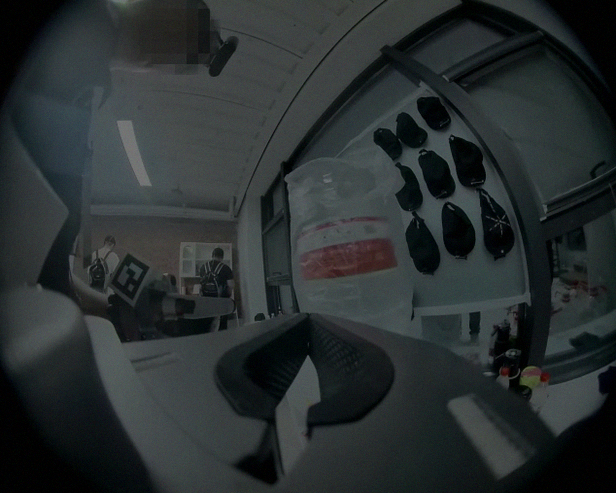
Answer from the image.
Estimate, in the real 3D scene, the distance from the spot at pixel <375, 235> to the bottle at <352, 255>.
approximately 0.055 meters

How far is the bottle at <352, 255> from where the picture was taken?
approximately 0.246 meters

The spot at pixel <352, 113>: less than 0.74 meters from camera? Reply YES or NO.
NO

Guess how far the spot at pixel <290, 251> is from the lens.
approximately 1.586 meters

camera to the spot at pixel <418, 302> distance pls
approximately 0.644 meters

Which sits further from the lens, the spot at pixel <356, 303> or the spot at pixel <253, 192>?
the spot at pixel <253, 192>

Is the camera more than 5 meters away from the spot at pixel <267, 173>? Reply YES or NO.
NO

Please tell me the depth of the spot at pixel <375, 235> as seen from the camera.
approximately 0.246 meters

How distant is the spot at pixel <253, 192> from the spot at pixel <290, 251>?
approximately 1.554 meters

